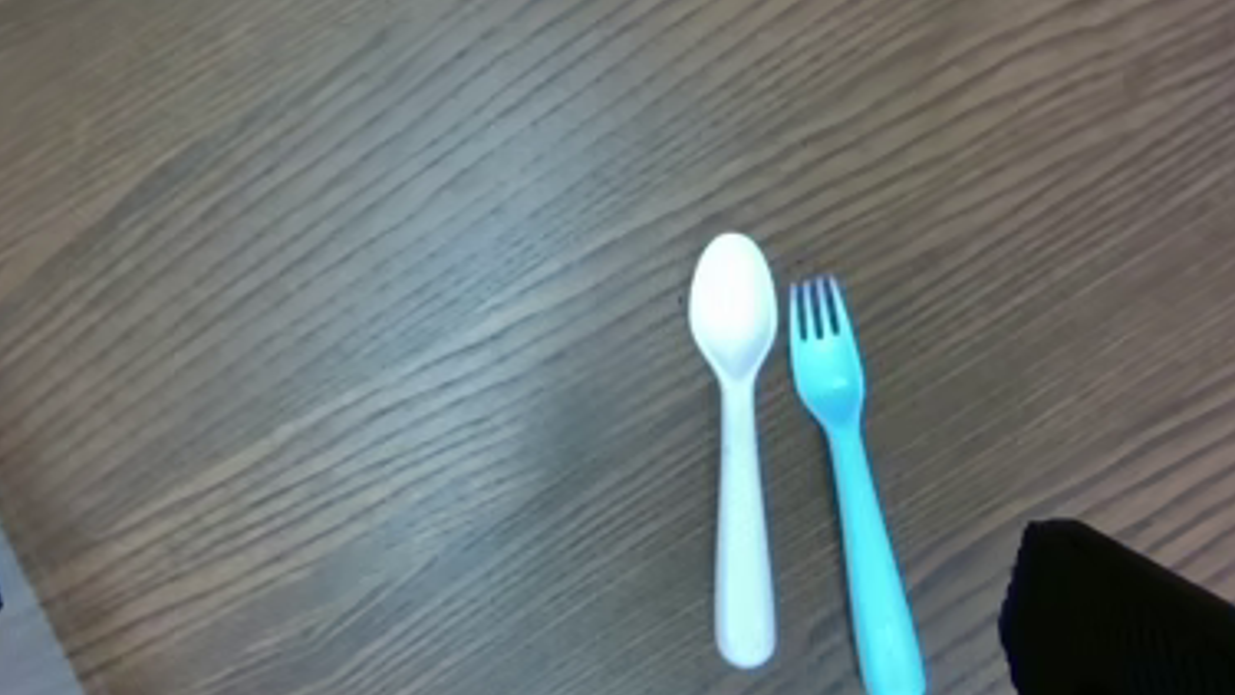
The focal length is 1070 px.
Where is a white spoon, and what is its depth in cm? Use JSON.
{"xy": [736, 291], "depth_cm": 40.5}
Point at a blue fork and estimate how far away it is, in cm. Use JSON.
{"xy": [824, 340], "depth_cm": 40.5}
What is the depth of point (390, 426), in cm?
42.5
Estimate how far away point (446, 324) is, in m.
0.427
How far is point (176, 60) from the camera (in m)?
0.454
